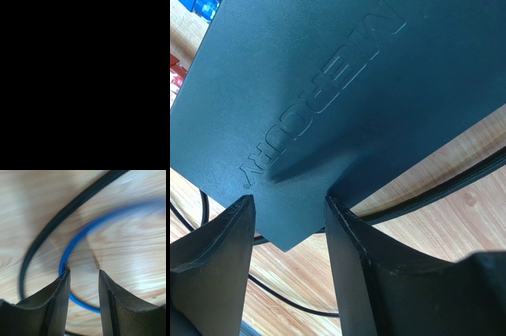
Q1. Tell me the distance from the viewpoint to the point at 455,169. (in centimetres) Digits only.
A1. 15.8

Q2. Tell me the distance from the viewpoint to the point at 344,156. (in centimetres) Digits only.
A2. 13.5

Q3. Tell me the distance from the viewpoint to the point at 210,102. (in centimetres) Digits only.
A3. 13.0

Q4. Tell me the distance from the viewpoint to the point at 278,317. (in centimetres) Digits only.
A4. 28.7

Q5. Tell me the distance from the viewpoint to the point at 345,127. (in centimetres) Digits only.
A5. 12.6

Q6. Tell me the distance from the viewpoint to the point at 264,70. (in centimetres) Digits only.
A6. 11.7

